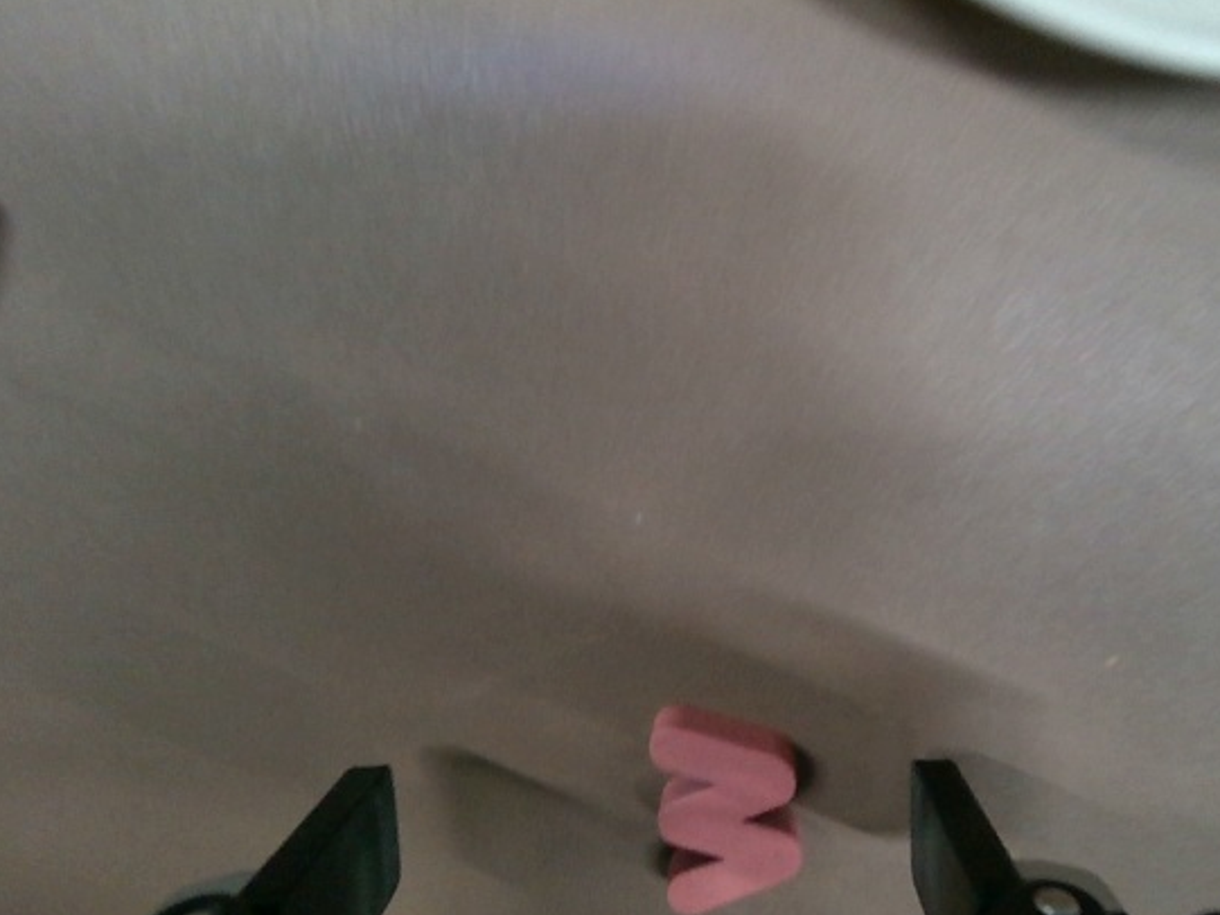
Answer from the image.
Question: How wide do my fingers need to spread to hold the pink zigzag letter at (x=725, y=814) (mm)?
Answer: 22 mm

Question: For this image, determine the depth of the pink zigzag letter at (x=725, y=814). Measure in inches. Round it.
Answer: 6 in

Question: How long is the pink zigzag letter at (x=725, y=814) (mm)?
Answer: 31 mm

